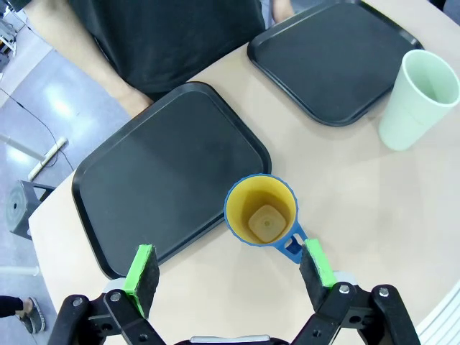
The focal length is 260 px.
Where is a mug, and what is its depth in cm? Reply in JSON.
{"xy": [261, 208], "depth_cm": 37.9}
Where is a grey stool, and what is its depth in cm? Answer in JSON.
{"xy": [23, 201], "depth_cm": 113.3}
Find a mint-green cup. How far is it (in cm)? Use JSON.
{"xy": [406, 114], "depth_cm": 27.5}
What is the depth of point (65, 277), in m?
0.421
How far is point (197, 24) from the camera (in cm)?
42.5
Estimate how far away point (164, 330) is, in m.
0.357
